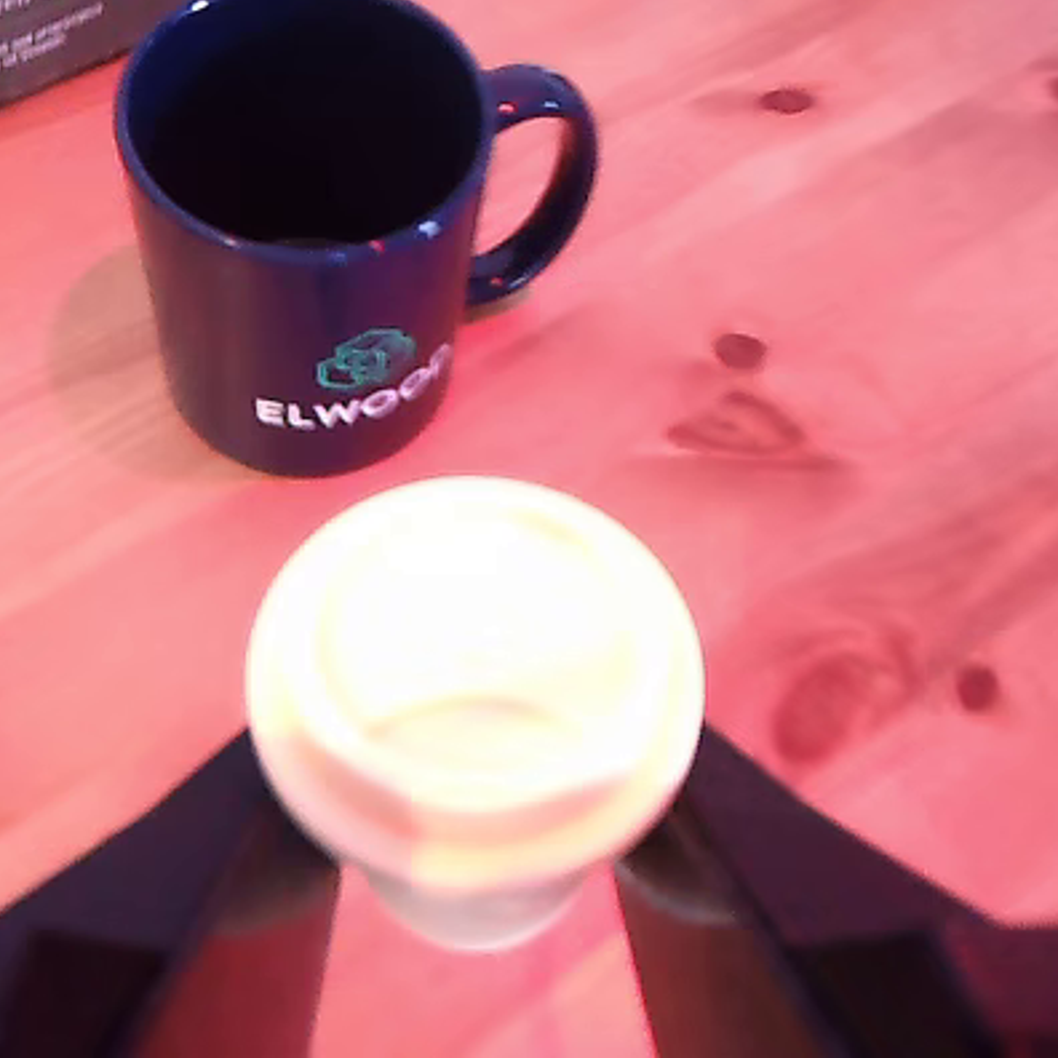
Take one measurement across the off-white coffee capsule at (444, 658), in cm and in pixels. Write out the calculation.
True size ≈ 3.4 cm
Opposite edges: (317, 531), (629, 843)
Apparent size = sqrt((629 - 317)^2 + (843 - 531)^2) = 441 px
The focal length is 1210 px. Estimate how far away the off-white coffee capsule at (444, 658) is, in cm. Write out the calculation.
Distance = focal length * true size / apparent size = 1210 * 3.4 / 441 = 9.3 cm
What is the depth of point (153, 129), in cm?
27.6
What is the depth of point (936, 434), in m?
0.345
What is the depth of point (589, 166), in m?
0.314
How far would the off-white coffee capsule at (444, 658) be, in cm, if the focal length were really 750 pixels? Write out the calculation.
Distance = focal length * true size / apparent size = 750 * 3.4 / 441 = 5.8 cm
